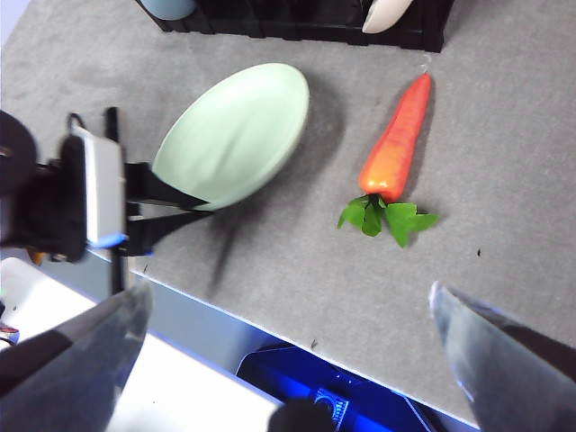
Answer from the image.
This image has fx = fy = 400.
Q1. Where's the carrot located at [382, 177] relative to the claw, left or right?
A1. right

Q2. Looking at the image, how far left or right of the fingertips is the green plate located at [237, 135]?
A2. left by 2.7 in

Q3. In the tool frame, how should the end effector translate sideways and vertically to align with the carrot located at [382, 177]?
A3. right by 3.1 in and down by 1.0 in

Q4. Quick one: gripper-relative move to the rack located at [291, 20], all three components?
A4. left by 0.1 in, up by 4.4 in and forward by 15.9 in

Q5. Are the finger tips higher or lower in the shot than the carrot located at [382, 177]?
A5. lower

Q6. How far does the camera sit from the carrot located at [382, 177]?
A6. about 14.0 in

